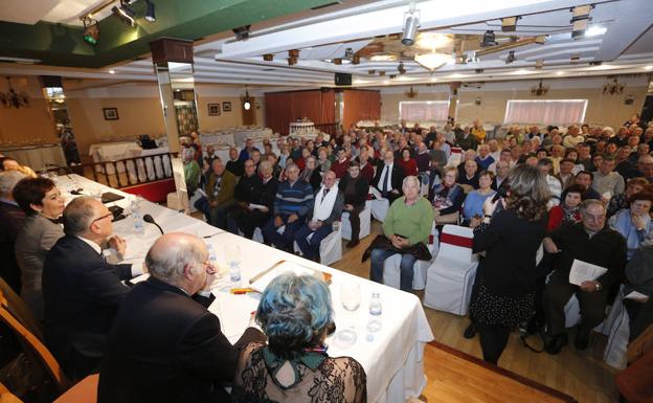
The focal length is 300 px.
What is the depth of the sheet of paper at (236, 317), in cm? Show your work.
Opposite edges: (233, 294), (233, 343)
Actual size ~ 29.2 cm
Size in pixels = 343 - 294 = 49 px
Distance from the camera = focal length * actual size / size in pixels = 300 * 29.2 / 49 = 178.8 cm
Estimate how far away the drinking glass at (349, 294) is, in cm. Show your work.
Opposite edges: (350, 281), (350, 311)
Actual size ~ 17.7 cm
Size in pixels = 311 - 281 = 30 px
Distance from the camera = focal length * actual size / size in pixels = 300 * 17.7 / 30 = 177.0 cm
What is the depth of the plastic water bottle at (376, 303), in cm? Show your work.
Opposite edges: (375, 291), (375, 316)
Actual size ~ 14.4 cm
Size in pixels = 316 - 291 = 25 px
Distance from the camera = focal length * actual size / size in pixels = 300 * 14.4 / 25 = 172.8 cm
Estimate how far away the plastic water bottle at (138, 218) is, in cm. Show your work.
Opposite edges: (133, 199), (141, 234)
Actual size ~ 36.4 cm
Size in pixels = sqrt((141 - 133)**2 + (234 - 199)**2) = 36 px
Distance from the camera = focal length * actual size / size in pixels = 300 * 36.4 / 36 = 303.3 cm
